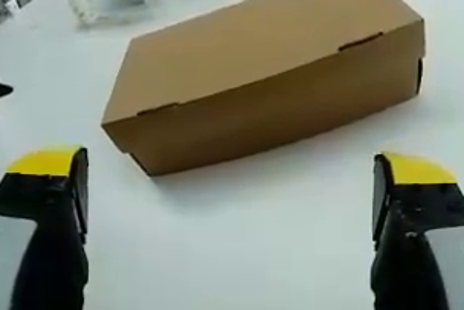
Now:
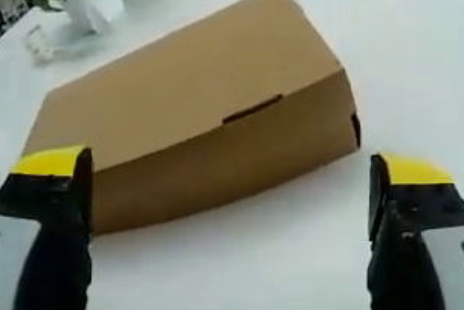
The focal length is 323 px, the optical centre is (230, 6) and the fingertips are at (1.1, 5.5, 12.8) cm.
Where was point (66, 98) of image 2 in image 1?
[147, 46]
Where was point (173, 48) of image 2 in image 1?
[250, 10]
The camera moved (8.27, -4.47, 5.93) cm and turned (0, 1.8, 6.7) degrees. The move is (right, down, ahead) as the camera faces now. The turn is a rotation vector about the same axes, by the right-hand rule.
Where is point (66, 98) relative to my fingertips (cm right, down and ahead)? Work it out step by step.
Same point in image 1: (147, 46)
Lens distortion: too large to triangulate
Estimated depth ≈ 30.3 cm
Right of the camera ≈ -17.5 cm
Down from the camera ≈ 9.8 cm
From the fingertips = (right, down, depth) - fingertips = (-17.5, 9.8, 30.3) - (1.1, 5.5, 12.8) = (-18.6, 4.3, 17.5) cm
Between the fingers? no
